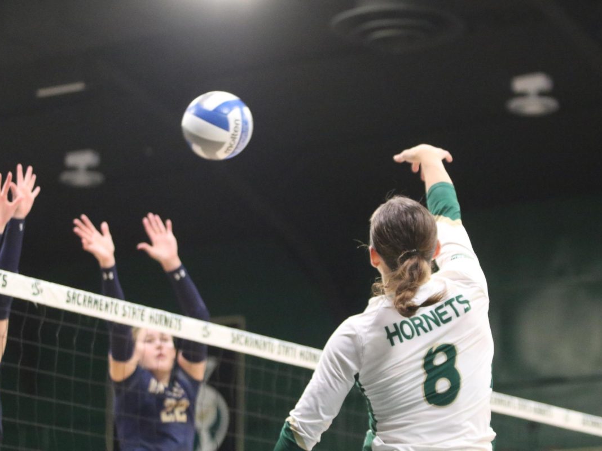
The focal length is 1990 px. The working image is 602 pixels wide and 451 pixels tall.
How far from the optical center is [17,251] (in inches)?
414

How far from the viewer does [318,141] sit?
2412 centimetres

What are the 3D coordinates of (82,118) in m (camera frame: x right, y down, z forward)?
(-2.49, -1.22, 22.74)

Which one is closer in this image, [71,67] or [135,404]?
[135,404]

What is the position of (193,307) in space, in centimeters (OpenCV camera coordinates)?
(-66, 50, 1225)

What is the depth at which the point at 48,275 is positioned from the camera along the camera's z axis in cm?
3095

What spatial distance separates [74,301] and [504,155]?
1458 cm

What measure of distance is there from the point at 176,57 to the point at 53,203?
24.9ft

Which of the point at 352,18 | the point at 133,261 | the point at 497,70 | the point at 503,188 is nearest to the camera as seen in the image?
the point at 352,18

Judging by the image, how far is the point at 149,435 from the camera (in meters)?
12.6

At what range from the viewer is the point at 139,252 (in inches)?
1176

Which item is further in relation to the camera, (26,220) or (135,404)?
(26,220)

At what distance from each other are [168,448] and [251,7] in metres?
6.77

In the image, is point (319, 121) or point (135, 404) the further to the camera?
point (319, 121)

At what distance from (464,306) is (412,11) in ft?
35.6

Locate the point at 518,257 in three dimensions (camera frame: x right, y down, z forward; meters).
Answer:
(2.78, 0.41, 25.48)

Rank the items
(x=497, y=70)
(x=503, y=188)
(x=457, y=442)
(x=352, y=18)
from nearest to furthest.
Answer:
(x=457, y=442), (x=352, y=18), (x=497, y=70), (x=503, y=188)

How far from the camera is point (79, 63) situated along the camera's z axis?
2043 centimetres

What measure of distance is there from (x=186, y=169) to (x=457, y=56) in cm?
605

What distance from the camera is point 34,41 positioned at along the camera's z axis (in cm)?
1853

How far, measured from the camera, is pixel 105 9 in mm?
18033

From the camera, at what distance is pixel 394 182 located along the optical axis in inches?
1002

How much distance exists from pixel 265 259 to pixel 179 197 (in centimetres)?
244
